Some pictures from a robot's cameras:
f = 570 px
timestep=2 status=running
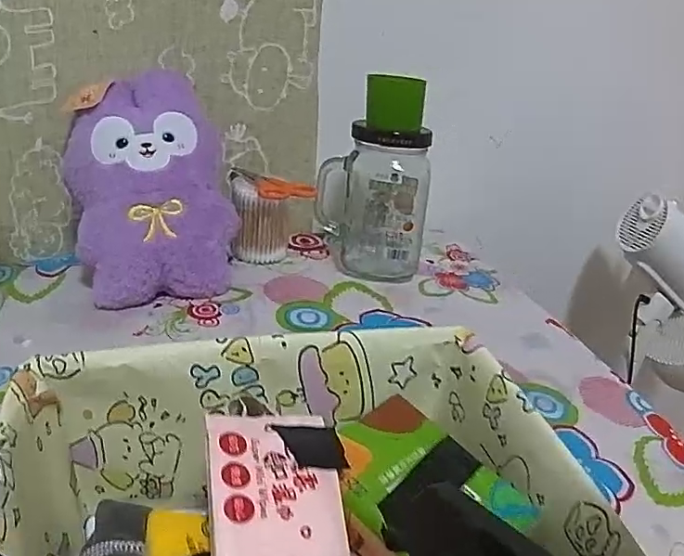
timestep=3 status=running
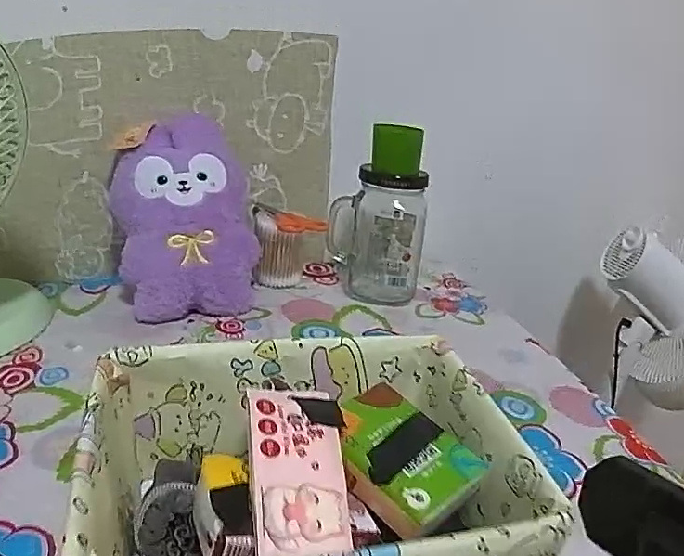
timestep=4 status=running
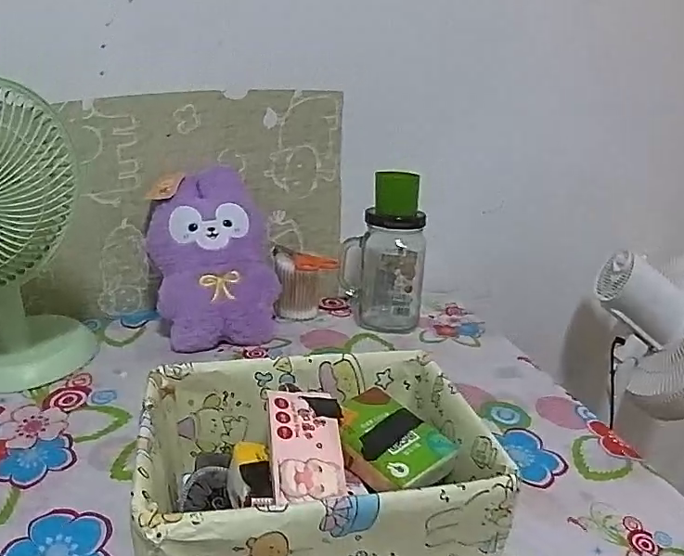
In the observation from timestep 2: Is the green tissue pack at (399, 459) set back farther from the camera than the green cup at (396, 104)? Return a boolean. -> false
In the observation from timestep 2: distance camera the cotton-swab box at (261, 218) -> 20.7 in
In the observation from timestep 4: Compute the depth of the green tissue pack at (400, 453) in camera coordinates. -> 12.1 in
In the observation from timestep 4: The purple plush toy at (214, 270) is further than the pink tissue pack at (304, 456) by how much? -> 12.6 in
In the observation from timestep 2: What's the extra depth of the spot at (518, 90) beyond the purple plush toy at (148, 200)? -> 9.1 in
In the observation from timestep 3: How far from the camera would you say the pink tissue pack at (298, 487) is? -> 8.5 in
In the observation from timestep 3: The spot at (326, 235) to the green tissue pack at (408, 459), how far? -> 18.4 in
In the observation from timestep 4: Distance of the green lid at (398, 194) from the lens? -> 25.4 in
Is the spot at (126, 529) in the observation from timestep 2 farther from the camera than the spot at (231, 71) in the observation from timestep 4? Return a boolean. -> false
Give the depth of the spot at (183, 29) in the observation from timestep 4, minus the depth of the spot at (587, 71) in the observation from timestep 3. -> -4.9 in
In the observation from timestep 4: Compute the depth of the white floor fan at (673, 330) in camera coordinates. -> 30.9 in
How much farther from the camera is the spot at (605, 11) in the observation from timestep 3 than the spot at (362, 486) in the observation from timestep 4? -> 16.8 in
